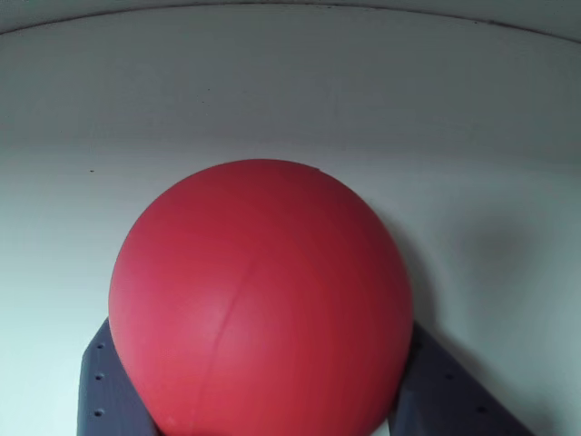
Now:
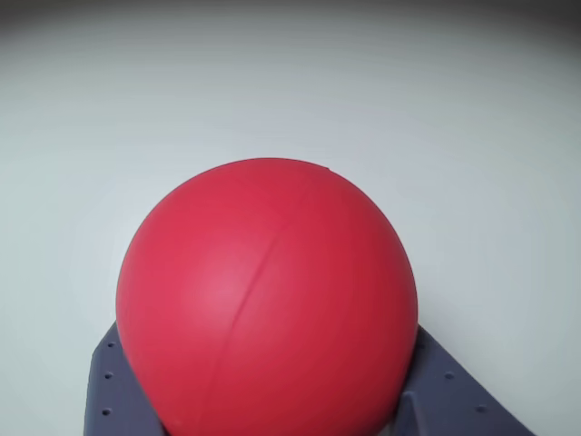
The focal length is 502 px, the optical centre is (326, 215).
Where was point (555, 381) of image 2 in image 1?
out of view
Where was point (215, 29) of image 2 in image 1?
[141, 137]
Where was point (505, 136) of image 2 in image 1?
out of view
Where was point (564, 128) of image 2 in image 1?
out of view
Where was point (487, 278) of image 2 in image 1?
out of view
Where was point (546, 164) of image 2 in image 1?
out of view
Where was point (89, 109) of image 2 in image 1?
out of view
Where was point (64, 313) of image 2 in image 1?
out of view
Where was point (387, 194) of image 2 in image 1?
out of view
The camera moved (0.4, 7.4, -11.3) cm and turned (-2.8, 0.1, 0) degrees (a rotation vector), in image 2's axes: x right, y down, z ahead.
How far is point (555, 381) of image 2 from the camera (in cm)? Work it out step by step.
Same point in image 1: out of view, so can't triangulate
Estimated depth ≈ 19.0 cm
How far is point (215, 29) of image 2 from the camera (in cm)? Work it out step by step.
Same point in image 1: (141, 137)
Lens distortion: too large to triangulate
Estimated depth ≈ 26.1 cm
